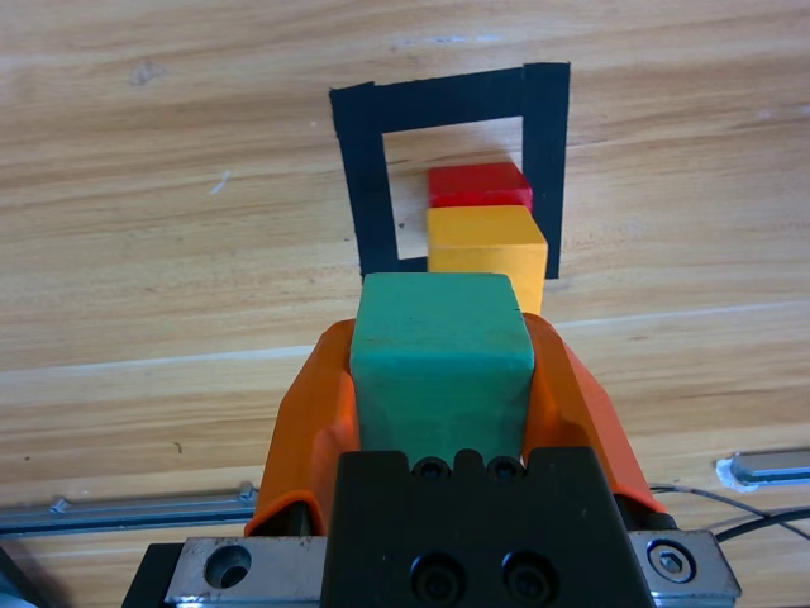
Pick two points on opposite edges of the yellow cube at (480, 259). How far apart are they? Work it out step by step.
Real size ≈ 3.9 cm
Opposite edges: (429, 259), (546, 259)
Size in pixels = 546 - 429 = 117 px
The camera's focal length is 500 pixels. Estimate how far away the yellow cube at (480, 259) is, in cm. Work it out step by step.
Depth = focal length · real size / size in pixels = 500 · 3.9 / 117 = 16.7 cm
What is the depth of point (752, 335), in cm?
27.5
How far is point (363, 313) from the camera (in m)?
0.121
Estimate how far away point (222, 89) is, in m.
0.213
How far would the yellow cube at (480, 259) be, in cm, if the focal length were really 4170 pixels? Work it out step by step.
Depth = focal length · real size / size in pixels = 4170 · 3.9 / 117 = 139.0 cm
